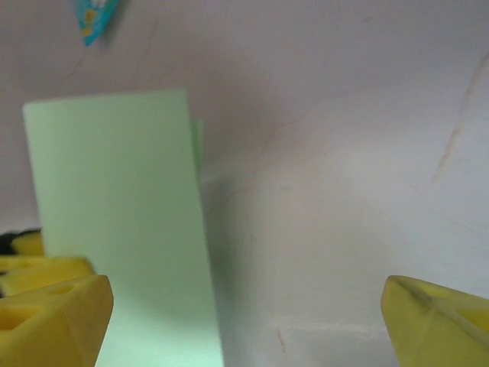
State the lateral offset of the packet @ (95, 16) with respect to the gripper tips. left: 15.4 cm
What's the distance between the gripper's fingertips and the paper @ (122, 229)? 9.7 cm
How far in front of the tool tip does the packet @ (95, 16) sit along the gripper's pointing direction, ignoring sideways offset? 27.7 cm
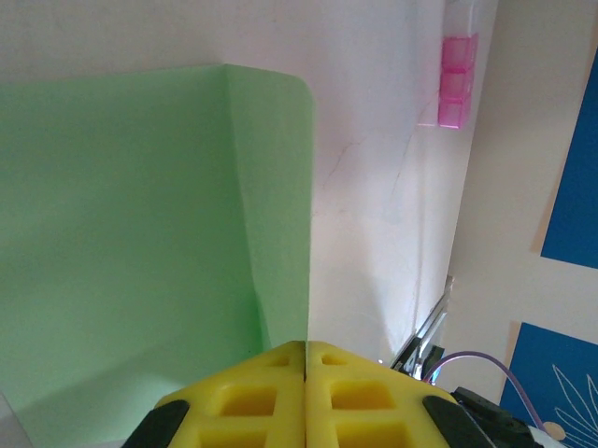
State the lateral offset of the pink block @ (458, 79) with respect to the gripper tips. right: 15.1 cm
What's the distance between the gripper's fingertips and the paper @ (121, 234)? 6.9 cm
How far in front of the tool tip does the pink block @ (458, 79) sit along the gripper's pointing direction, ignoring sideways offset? 31.3 cm
